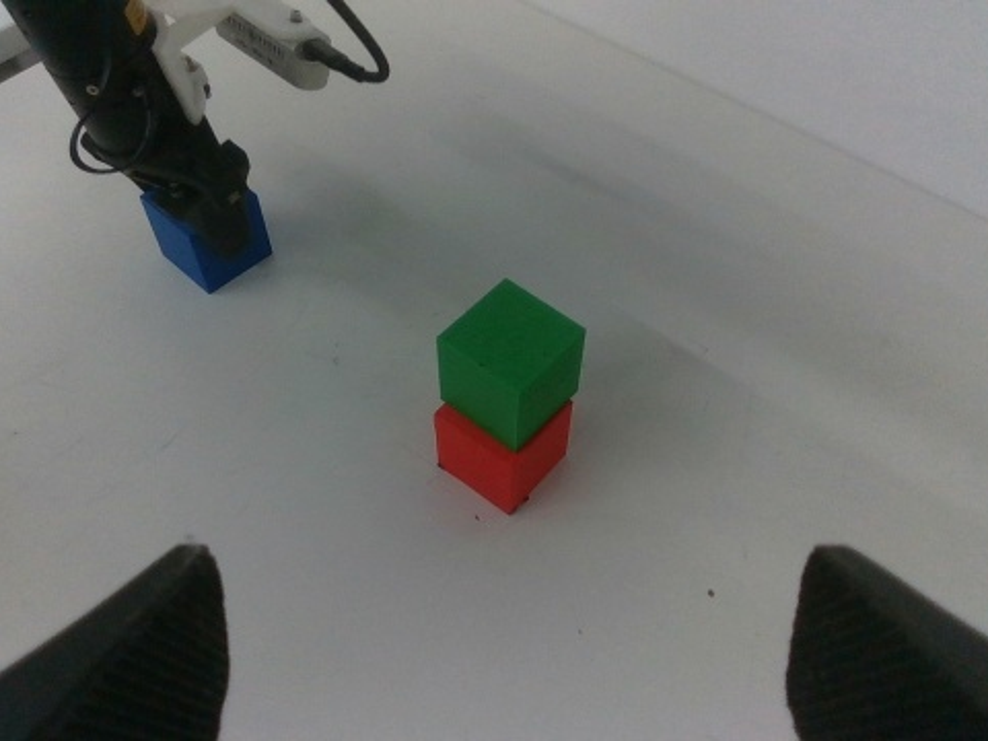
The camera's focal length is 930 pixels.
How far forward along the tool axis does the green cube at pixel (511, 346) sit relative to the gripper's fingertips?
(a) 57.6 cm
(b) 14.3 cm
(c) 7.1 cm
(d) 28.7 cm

d

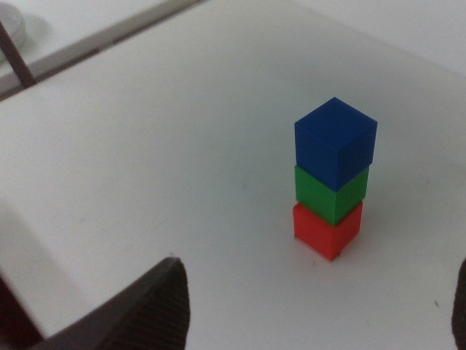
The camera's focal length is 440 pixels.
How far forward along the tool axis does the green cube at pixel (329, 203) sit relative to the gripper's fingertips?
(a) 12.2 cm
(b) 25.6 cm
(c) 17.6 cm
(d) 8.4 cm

b

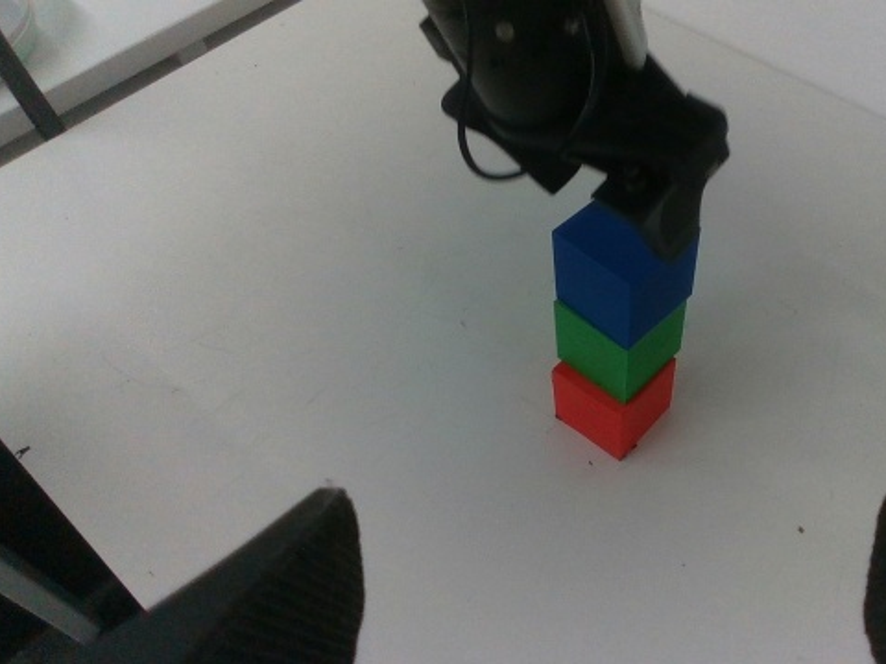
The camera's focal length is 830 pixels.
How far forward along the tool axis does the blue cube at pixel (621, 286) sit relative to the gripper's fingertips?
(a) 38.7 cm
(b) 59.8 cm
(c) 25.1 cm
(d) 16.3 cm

c

